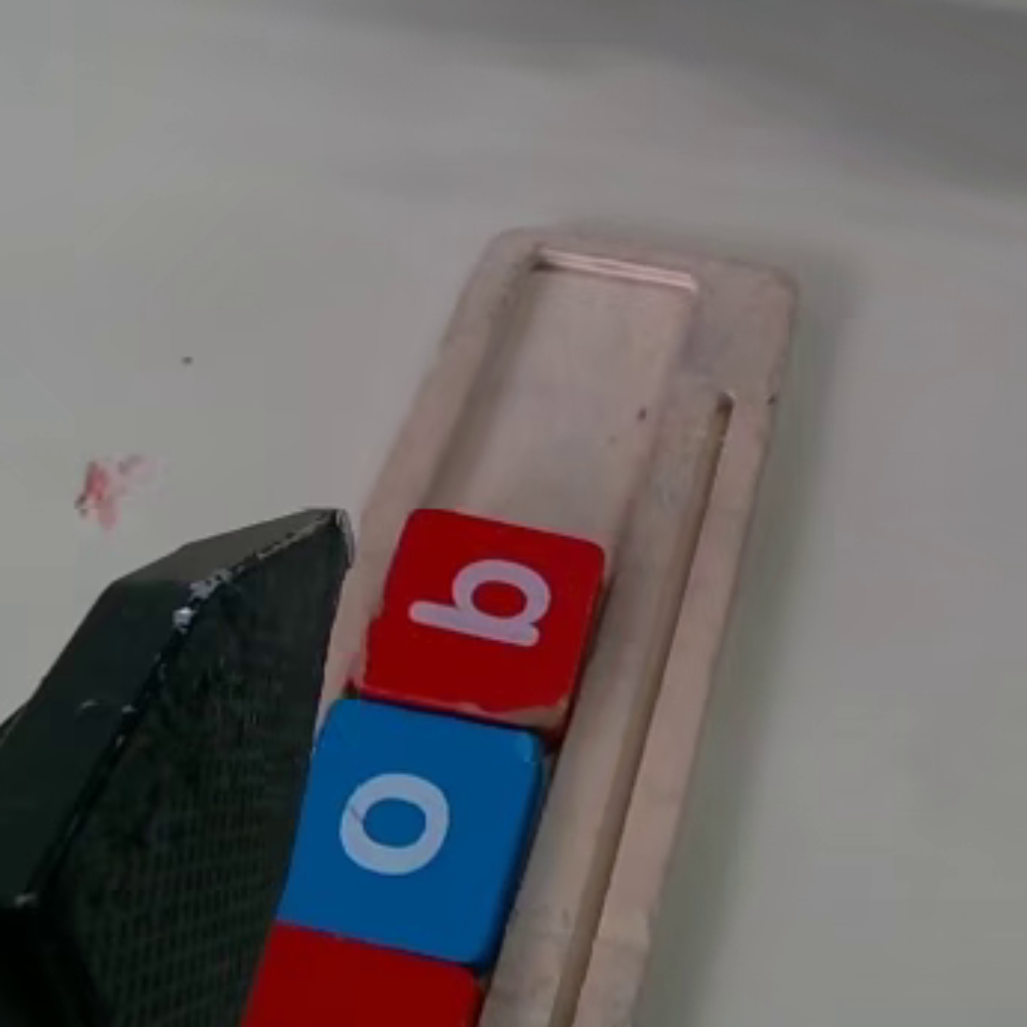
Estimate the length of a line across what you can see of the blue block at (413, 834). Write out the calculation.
True size ≈ 3.0 cm
Edges: (388, 944), (441, 715)
Apparent size = sqrt((441 - 388)^2 + (944 - 715)^2) = 235 px
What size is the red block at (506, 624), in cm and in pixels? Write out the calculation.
True size ≈ 3.0 cm
Edges: (385, 598), (589, 642)
Apparent size = sqrt((589 - 385)^2 + (642 - 598)^2) = 209 px
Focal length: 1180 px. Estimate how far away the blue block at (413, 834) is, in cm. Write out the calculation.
Distance from the camera = focal length * true size / apparent size = 1180 * 3.0 / 235 = 15.1 cm
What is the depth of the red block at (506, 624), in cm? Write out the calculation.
Distance from the camera = focal length * true size / apparent size = 1180 * 3.0 / 209 = 16.9 cm
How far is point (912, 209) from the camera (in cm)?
23.4
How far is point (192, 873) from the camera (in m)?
0.071
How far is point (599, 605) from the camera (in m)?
0.178
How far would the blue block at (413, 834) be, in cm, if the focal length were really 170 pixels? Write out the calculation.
Distance from the camera = focal length * true size / apparent size = 170 * 3.0 / 235 = 2.2 cm
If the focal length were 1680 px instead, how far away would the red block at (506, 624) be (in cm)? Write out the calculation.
Distance from the camera = focal length * true size / apparent size = 1680 * 3.0 / 209 = 24.1 cm
